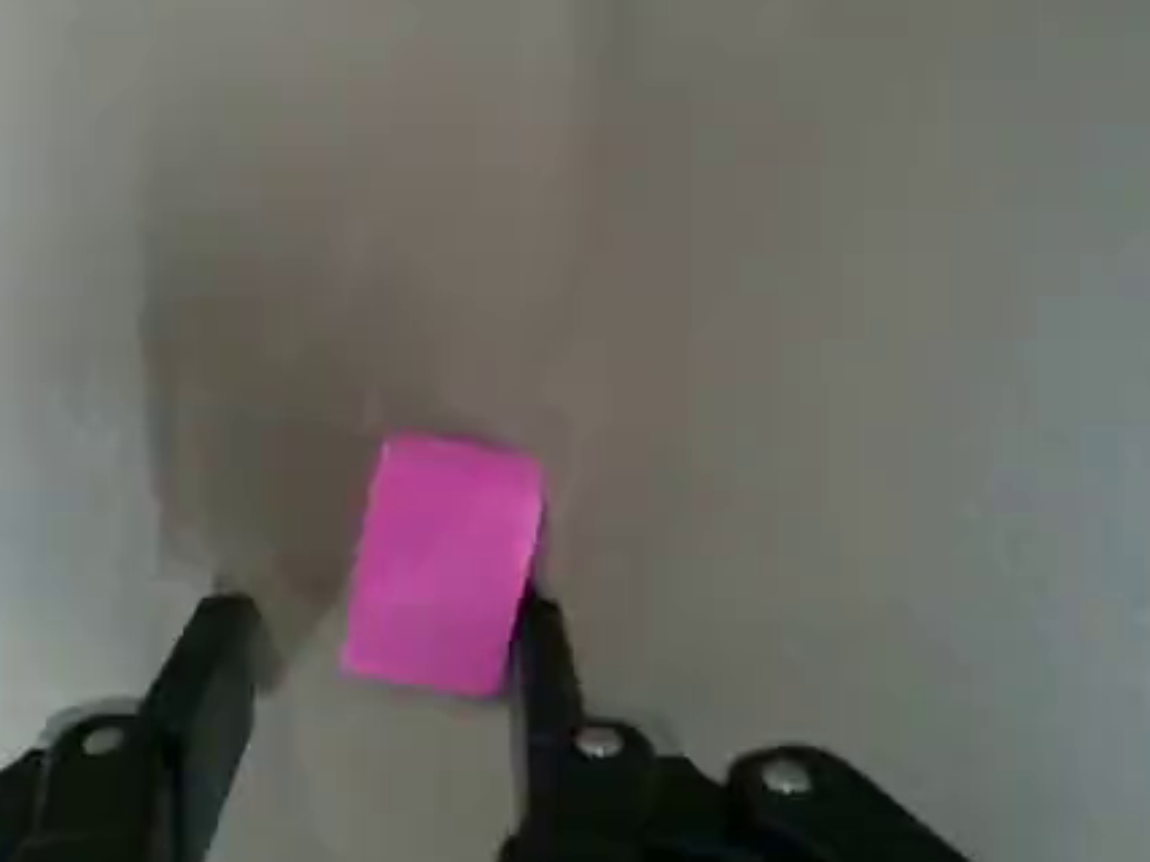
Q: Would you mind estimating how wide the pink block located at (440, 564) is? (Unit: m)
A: 0.02 m
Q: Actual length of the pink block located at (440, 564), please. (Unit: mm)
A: My estimate is 35 mm.
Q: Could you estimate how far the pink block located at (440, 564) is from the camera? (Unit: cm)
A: Around 14 cm.
